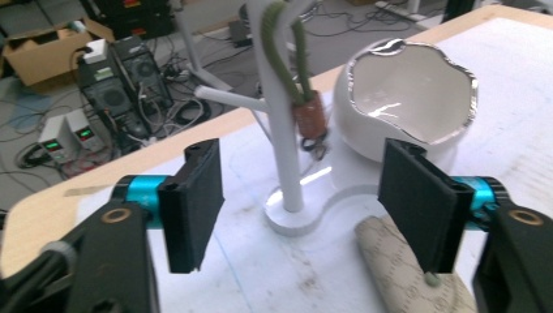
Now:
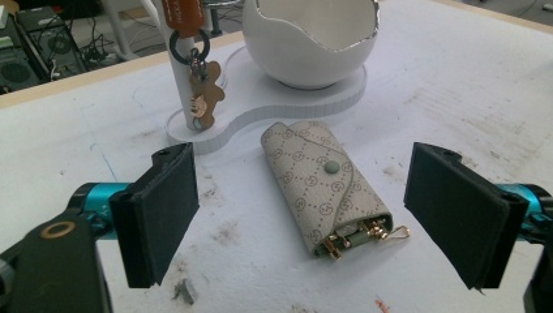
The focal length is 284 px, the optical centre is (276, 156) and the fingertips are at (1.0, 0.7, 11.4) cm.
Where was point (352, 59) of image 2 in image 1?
[446, 145]
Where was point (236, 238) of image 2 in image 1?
out of view
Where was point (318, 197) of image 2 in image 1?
out of view
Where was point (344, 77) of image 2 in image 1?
[437, 158]
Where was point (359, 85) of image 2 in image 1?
[449, 155]
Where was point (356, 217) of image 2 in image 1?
out of view
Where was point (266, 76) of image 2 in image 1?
[354, 151]
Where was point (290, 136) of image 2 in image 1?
[386, 234]
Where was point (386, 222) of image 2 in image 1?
out of view
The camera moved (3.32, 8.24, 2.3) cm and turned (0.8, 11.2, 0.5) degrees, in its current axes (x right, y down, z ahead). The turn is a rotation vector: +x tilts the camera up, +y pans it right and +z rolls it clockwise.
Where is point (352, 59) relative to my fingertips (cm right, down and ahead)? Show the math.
Same point in image 1: (446, 145)
Lens distortion: small
Without the rotation = (446, 145) rotated by (-0.8, -11.2, -0.5) degrees = (378, 149)
Disparity in y = 149 - 59 = 90 px
Pixels from centre = 149 - 156 = -7 px
Depth = (focal length * move down - pixels from centre * move ahead) / disparity = (284 * 8.24 - (-7) * 2.3) / 90 = (2340.16 - (-16.1)) / 90 = 2356.26 / 90 = 26.2 cm
Right of the camera = (x - centre x) * depth / focal length = (352 - 276) * 26.2 / 284 = 7.0 cm
Down from the camera = (y - centre y) * depth / focal length = (59 - 156) * 26.2 / 284 = -8.9 cm
Offset = (right, down, depth) - fingertips = (7.0, -8.9, 26.2) - (1.0, 0.7, 11.4) = (6.0, -9.6, 14.8) cm
Between the fingers? no
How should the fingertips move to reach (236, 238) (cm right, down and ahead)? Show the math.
Same point in image 1: out of view, so can't triangulate
Estimated depth ~ 19.1 cm
Right of the camera = (x - centre x) * depth / focal length = (236 - 276) * 19.1 / 284 = -2.7 cm
Down from the camera = (y - centre y) * depth / focal length = (238 - 156) * 19.1 / 284 = 5.5 cm
Offset = (right, down, depth) - fingertips = (-2.7, 5.5, 19.1) - (1.0, 0.7, 11.4) = (-3.7, 4.8, 7.7) cm
Between the fingers? no
